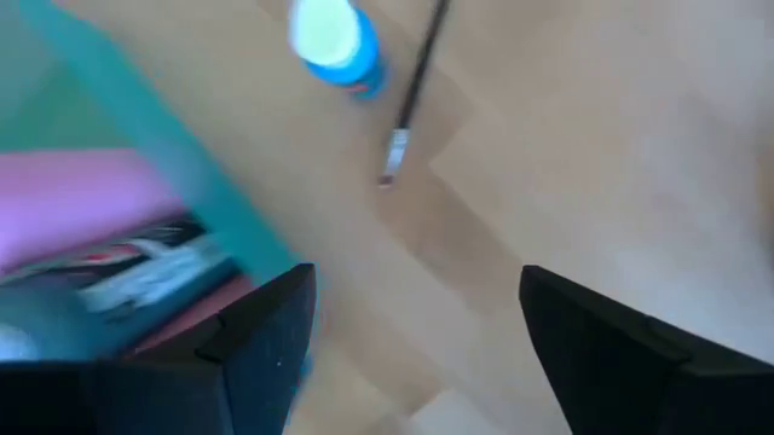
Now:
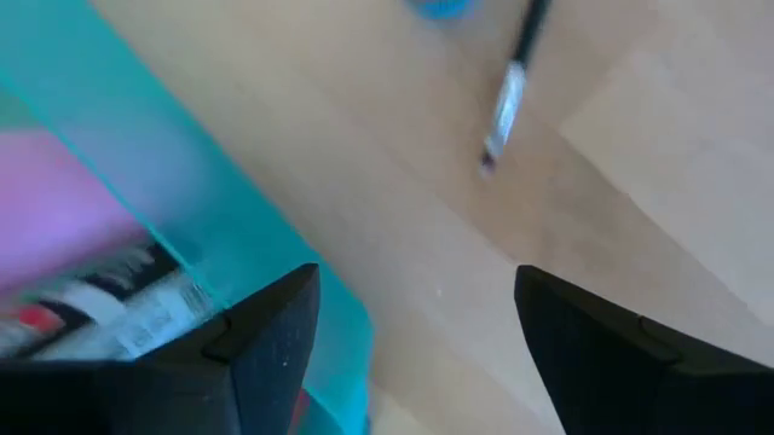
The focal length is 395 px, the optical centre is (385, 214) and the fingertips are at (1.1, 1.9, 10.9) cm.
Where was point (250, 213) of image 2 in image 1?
[238, 207]
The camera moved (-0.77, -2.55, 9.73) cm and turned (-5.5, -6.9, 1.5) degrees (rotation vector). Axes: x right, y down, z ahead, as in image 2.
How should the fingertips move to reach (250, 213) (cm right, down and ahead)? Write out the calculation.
Match in image 1: (238, 207)
Lens distortion: small
Without the rotation = (238, 207) rotated by (5.5, 6.9, -1.5) degrees = (289, 173)
Shift in y = 173 − 213 = -40 px
Pixels from centre = 173 − 214 = -41 px
Depth = (focal length × move down − pixels from centre × move ahead) / shift = (395 × (-2.55) − (-41) × 9.73) / (-40) = (-1007.25 − (-398.93)) / (-40) = -608.32 / (-40) = 15.2 cm
Right of the camera = (x − centre x) × depth / focal length = (250 − 385) × 15.2 / 395 = -5.2 cm
Down from the camera = (y − centre y) × depth / focal length = (213 − 214) × 15.2 / 395 = 0.0 cm
Offset = (right, down, depth) − fingertips = (-5.2, 0.0, 15.2) − (1.1, 1.9, 10.9) = (-6.3, -1.9, 4.3) cm
Between the fingers? no
